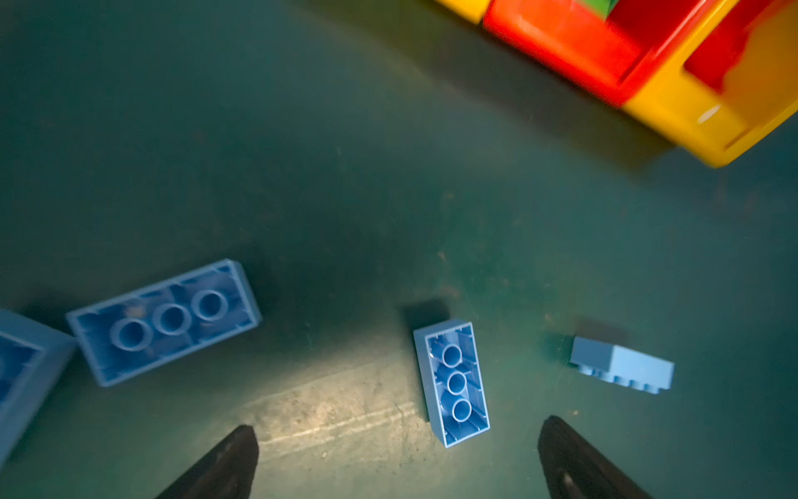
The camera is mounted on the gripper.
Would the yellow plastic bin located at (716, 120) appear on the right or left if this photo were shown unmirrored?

Right

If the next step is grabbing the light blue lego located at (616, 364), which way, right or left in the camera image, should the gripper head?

Right

